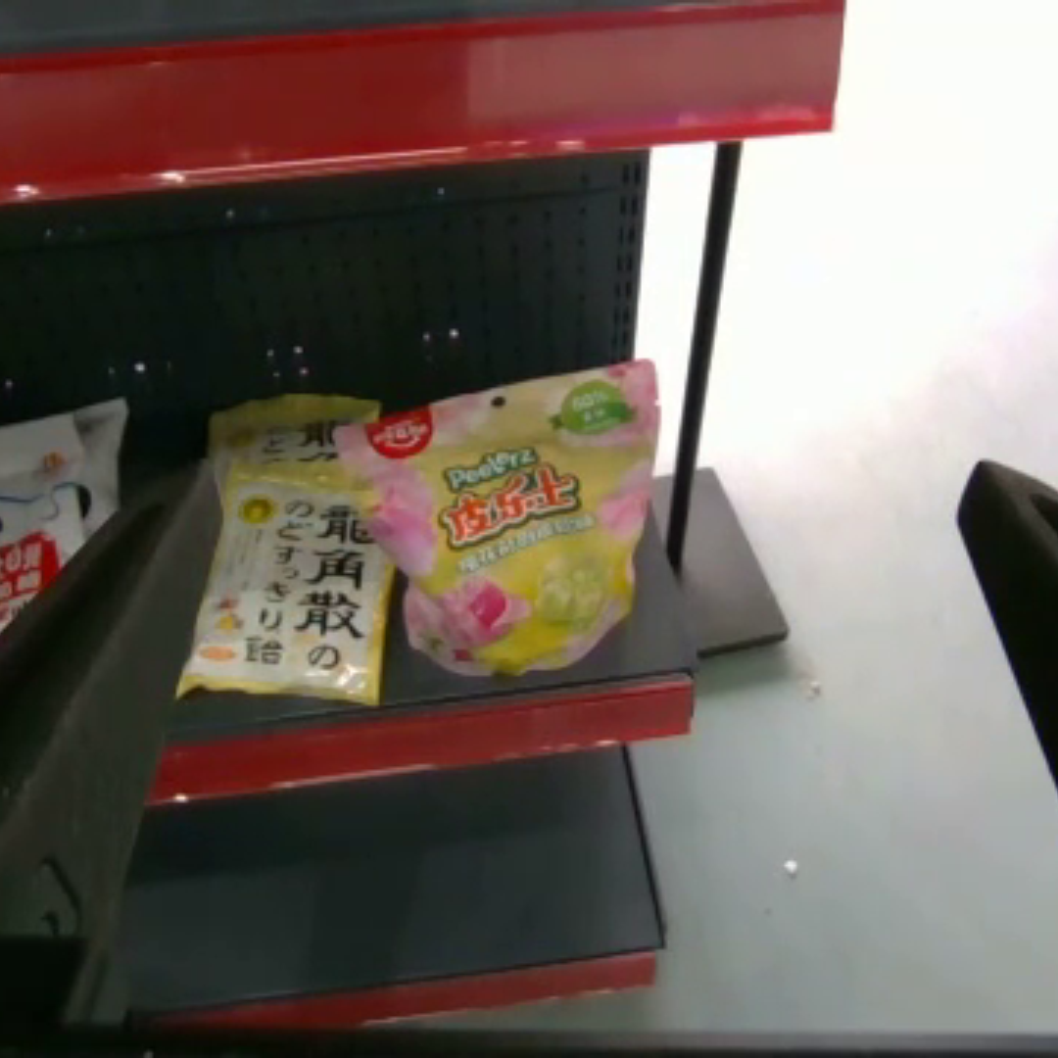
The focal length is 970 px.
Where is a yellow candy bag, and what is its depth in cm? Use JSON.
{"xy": [504, 471], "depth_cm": 53.1}
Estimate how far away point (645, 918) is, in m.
0.916
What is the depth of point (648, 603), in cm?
66.2
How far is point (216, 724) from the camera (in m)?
0.609
